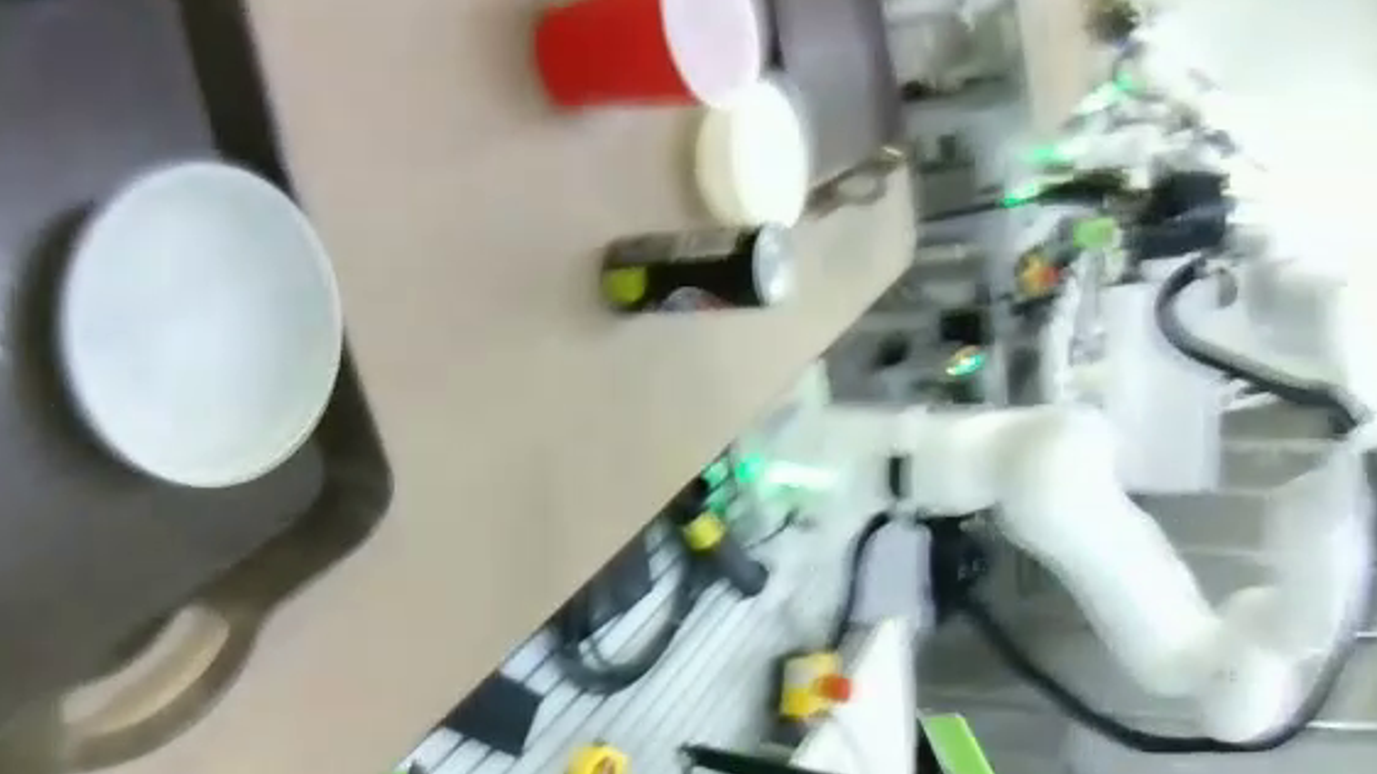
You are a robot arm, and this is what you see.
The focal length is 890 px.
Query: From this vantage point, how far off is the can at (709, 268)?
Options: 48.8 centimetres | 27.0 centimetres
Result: 48.8 centimetres
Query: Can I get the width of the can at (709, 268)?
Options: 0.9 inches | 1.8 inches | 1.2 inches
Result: 1.8 inches
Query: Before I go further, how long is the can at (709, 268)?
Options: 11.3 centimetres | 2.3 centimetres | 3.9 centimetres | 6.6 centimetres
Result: 11.3 centimetres
